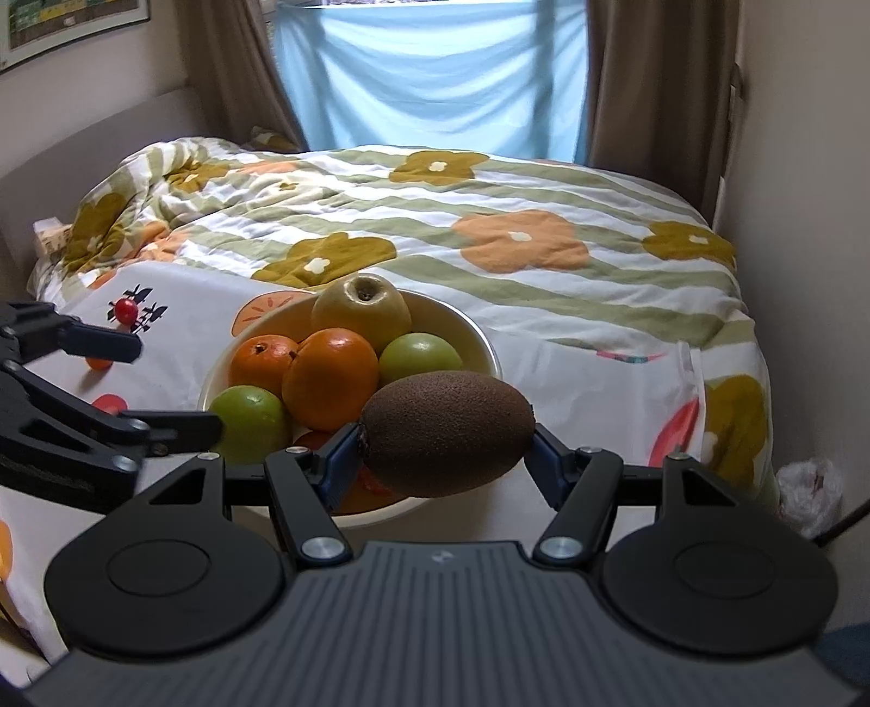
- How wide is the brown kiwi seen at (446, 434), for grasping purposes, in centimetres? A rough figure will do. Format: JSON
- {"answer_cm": 4}
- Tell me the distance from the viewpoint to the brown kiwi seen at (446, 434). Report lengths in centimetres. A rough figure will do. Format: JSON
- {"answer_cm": 12}
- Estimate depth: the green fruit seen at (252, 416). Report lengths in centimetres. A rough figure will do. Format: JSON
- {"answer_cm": 20}
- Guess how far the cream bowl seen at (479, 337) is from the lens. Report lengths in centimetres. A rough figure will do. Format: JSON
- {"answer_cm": 27}
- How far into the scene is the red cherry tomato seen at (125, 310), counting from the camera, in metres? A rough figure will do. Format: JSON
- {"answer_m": 0.35}
